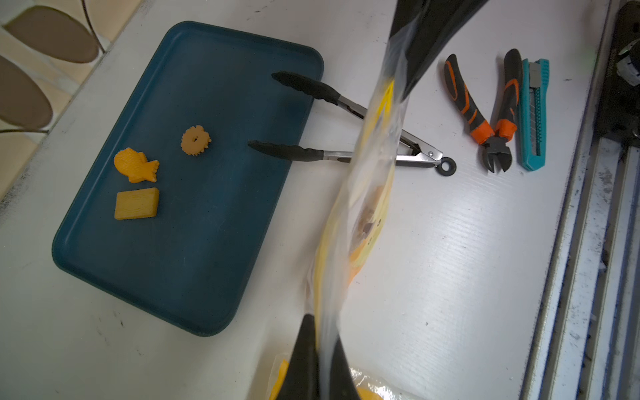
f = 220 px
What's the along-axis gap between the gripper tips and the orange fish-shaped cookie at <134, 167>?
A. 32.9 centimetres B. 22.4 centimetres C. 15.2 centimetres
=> B
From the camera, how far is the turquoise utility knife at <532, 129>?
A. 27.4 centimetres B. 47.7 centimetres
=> A
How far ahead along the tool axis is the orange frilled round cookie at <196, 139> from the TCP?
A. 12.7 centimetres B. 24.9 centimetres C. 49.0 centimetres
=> B
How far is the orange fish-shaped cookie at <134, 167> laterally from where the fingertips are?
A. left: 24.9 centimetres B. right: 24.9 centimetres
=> A
